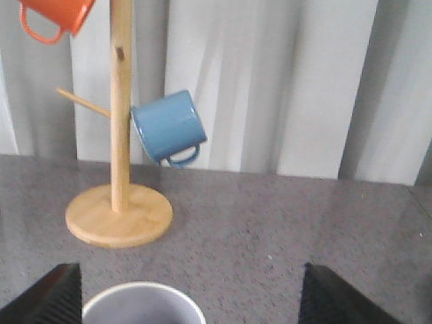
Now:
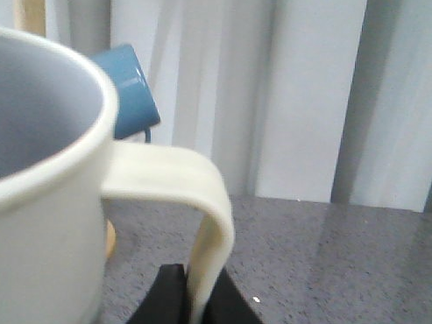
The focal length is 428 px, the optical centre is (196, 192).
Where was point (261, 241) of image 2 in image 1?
[278, 213]
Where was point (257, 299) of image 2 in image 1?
[270, 257]
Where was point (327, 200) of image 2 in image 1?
[335, 177]
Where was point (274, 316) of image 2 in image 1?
[282, 268]
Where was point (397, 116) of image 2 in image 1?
[392, 112]
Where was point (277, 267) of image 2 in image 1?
[288, 234]
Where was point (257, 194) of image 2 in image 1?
[278, 173]
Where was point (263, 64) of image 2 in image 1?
[284, 72]
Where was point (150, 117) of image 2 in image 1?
[200, 139]
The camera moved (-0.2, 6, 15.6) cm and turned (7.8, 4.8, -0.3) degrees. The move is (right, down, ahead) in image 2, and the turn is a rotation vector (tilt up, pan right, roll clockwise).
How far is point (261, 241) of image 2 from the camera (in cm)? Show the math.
In image 1: (278, 213)
Lens distortion: small
Without the rotation = (278, 213) rotated by (-7.8, -4.8, 0.3) degrees = (242, 272)
Disparity in y = 272 − 241 = 31 px
Pixels from centre = 272 − 192 = 80 px
Depth = (focal length × move down − pixels from centre × move ahead) ÷ disparity = (428 × 6 − 80 × 15.6) ÷ 31 = (2568 − 1248) ÷ 31 = 1320 ÷ 31 = 42.6 cm
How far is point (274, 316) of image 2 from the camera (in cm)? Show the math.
In image 1: (282, 268)
Lens distortion: small
Without the rotation = (282, 268) rotated by (-7.8, -4.8, 0.3) degrees = (247, 329)
Disparity in x = 247 − 274 = -27 px
Pixels from centre = 247 − 196 = 51 px
Depth = (focal length × move right − pixels from centre × move ahead) ÷ disparity = (428 × (-0.2) − 51 × 15.6) ÷ (-27) = (-85.6 − 795.6) ÷ (-27) = -881.2 ÷ (-27) = 32.6 cm
